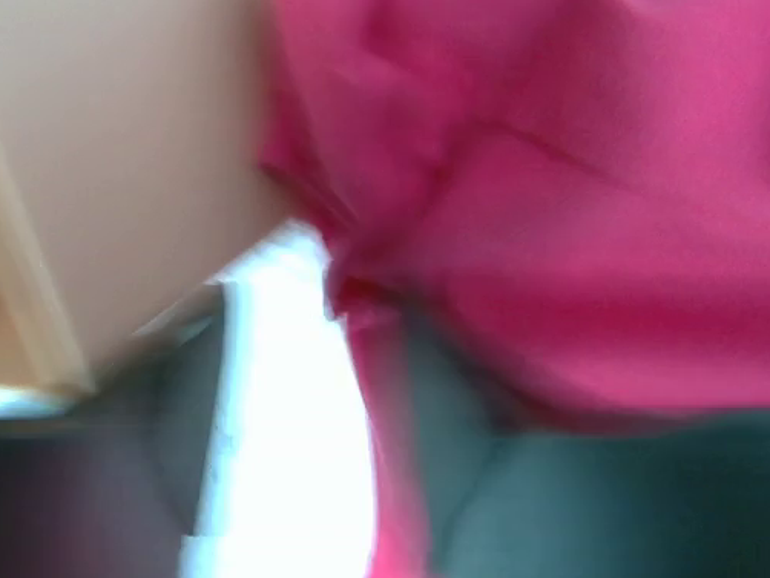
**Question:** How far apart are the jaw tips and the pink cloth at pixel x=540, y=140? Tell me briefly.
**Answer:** Something like 6.4 centimetres.

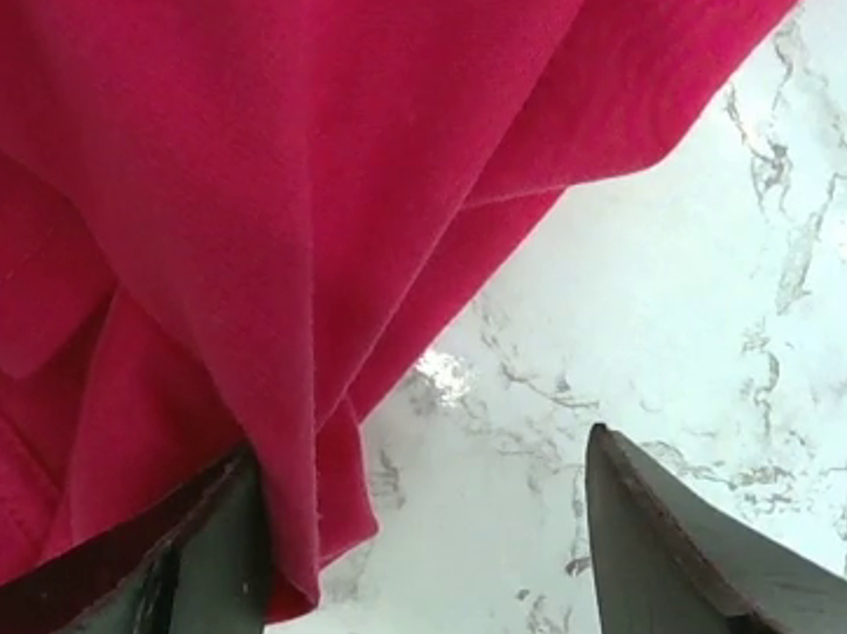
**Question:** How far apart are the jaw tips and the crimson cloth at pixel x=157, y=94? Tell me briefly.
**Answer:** Something like 6.9 centimetres.

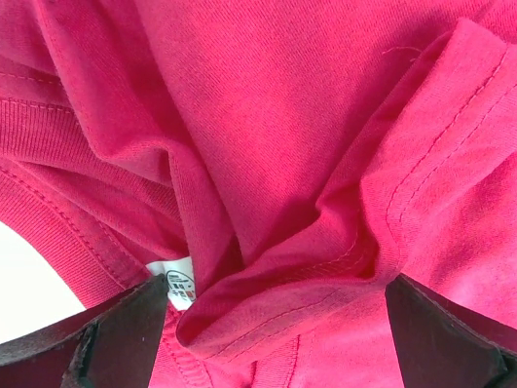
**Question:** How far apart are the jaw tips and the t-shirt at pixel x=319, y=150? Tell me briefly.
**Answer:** Something like 5.6 centimetres.

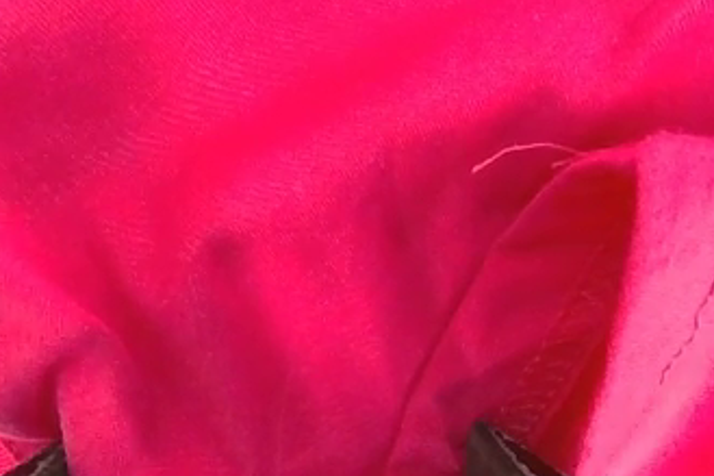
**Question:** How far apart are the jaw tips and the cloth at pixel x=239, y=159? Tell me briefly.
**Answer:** Something like 5.2 centimetres.

